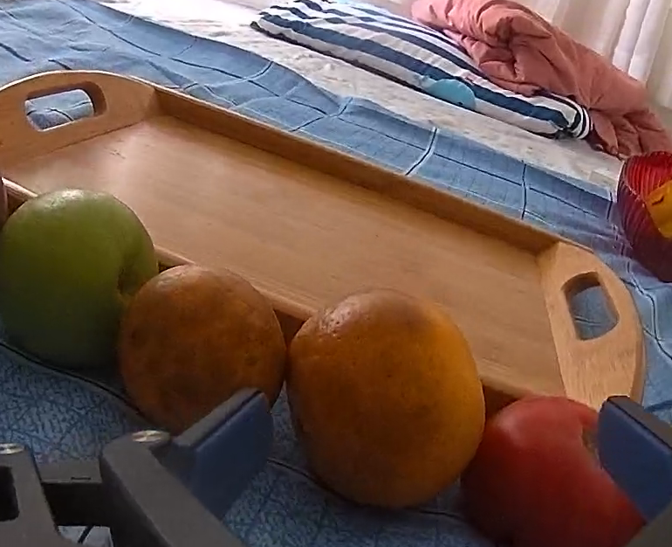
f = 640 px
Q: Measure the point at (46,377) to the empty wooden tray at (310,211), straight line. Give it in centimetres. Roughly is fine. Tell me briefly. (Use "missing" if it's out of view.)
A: Estimated: 22 centimetres.
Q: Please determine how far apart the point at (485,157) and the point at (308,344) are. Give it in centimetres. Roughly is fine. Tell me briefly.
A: Close to 57 centimetres.
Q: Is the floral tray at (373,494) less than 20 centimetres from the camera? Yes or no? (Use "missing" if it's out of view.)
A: missing
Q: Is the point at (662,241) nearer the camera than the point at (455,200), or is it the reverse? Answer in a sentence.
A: It looks like the point at (455,200) is nearer.
